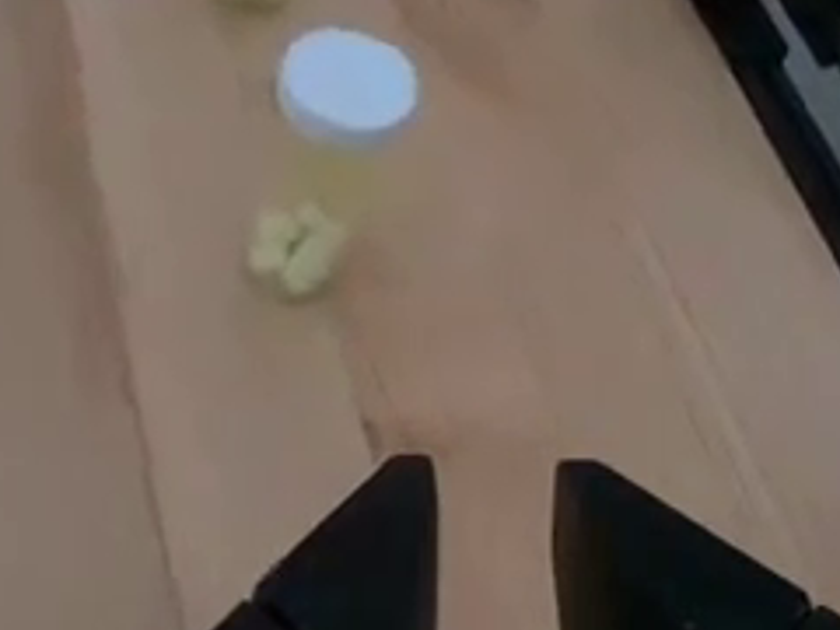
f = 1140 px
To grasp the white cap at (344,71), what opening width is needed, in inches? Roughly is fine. 1 inch
